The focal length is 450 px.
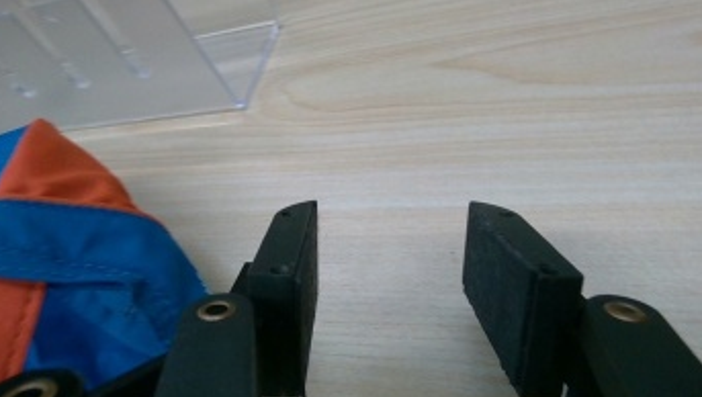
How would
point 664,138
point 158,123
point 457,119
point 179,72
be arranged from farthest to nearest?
1. point 158,123
2. point 179,72
3. point 457,119
4. point 664,138

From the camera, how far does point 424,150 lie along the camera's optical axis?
15.7 cm

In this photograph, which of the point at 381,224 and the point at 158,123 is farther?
the point at 158,123

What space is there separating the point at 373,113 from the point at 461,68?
0.038 metres

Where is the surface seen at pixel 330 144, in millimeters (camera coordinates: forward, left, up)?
(173, 8, 21)

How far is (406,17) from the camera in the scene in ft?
0.666

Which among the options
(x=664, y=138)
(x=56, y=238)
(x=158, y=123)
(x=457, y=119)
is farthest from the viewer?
(x=158, y=123)

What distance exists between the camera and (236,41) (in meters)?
0.238

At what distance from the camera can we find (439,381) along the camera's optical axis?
11.2cm

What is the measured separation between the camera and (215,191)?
7.05 inches

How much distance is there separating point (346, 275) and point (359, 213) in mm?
22

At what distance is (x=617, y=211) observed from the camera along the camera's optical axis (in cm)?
12.2

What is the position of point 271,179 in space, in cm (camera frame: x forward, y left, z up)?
(17.3, 3.1, 0.7)

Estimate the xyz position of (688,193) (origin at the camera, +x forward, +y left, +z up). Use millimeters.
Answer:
(118, -91, 1)

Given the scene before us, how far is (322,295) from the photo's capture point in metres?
0.137

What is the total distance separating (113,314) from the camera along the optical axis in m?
0.100

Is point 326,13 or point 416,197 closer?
point 416,197

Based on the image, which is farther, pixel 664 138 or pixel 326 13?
pixel 326 13

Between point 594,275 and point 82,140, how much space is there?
245 mm

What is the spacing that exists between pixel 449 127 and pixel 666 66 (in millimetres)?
71

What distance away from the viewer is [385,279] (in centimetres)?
13.3
